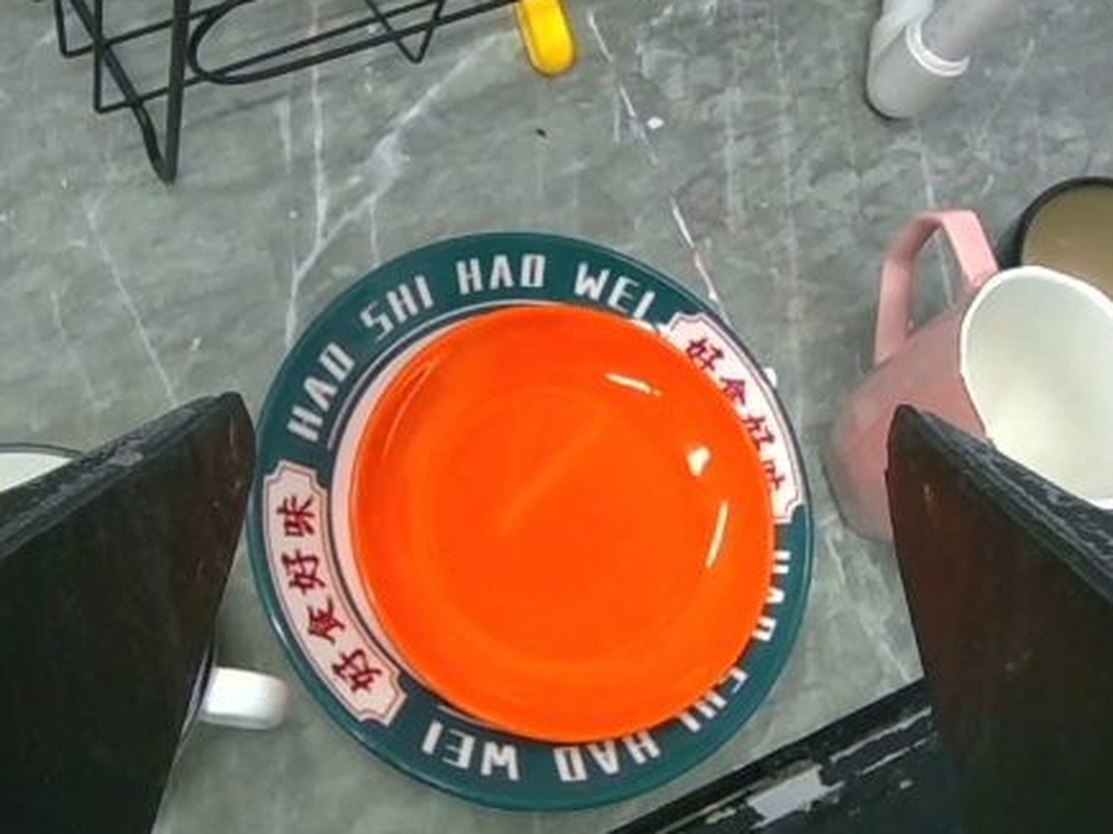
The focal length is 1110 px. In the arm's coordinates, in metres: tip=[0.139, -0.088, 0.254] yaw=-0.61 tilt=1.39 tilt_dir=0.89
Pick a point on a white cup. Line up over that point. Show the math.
White cup: at (241, 699)
Where the gripper would land: (343, 678)
Error right in the picture ≈ -0.029 m
Error up in the picture ≈ -0.011 m
Picture right, in the arm's axes = (cos(yaw), sin(yaw)) = (cos(-0.61), sin(-0.61)) = (0.820, -0.573)
Picture up, in the arm's axes = (-sin(yaw), cos(yaw)) = (0.573, 0.820)
Move = error right × picture right + error up × picture up = -0.029 × (0.820, -0.573) + (-0.011) × (0.573, 0.820) = (-0.030, 0.008) m
Target = tip + move = (0.139, -0.088) + (-0.030, 0.008) = (0.109, -0.080) m
Distance to move = √((-0.030)² + 0.008²) = 0.031 m
Lined up to begin with (within 0.02 m)? 0.031 ≥ 0.02, so no
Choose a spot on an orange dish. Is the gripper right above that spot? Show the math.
Orange dish: at (556, 482)
Where the gripper would land: (343, 678)
Error right in the picture ≈ 0.068 m
Error up in the picture ≈ 0.073 m
Picture right, in the arm's axes = (cos(yaw), sin(yaw)) = (cos(-0.61), sin(-0.61)) = (0.820, -0.573)
Picture up, in the arm's axes = (-sin(yaw), cos(yaw)) = (0.573, 0.820)
Move = error right × picture right + error up × picture up = 0.068 × (0.820, -0.573) + 0.073 × (0.573, 0.820) = (0.098, 0.021) m
Target = tip + move = (0.139, -0.088) + (0.098, 0.021) = (0.237, -0.067) m
Distance to move = √(0.098² + 0.021²) = 0.100 m
Lined up (within 0.02 m)? 0.100 ≥ 0.02, so no
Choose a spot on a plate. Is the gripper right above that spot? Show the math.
Plate: at (466, 277)
Where the gripper would land: (343, 678)
Error right in the picture ≈ 0.028 m
Error up in the picture ≈ 0.144 m
Picture right, in the arm's axes = (cos(yaw), sin(yaw)) = (cos(-0.61), sin(-0.61)) = (0.820, -0.573)
Picture up, in the arm's axes = (-sin(yaw), cos(yaw)) = (0.573, 0.820)
Move = error right × picture right + error up × picture up = 0.028 × (0.820, -0.573) + 0.144 × (0.573, 0.820) = (0.105, 0.102) m
Target = tip + move = (0.139, -0.088) + (0.105, 0.102) = (0.244, 0.014) m
Distance to move = √(0.105² + 0.102²) = 0.146 m
Lined up (within 0.02 m)? 0.146 ≥ 0.02, so no
